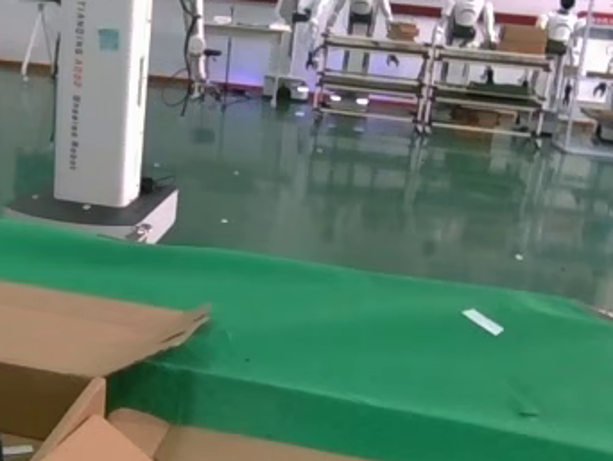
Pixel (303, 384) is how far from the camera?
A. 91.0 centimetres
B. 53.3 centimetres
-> B.
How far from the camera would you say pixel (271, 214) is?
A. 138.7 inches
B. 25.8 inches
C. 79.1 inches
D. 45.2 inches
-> A.
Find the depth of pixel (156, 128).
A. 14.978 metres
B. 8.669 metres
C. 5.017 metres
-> C.
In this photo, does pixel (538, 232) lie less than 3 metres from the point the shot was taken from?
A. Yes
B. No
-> B.
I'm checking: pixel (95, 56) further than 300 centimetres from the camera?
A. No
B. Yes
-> A.
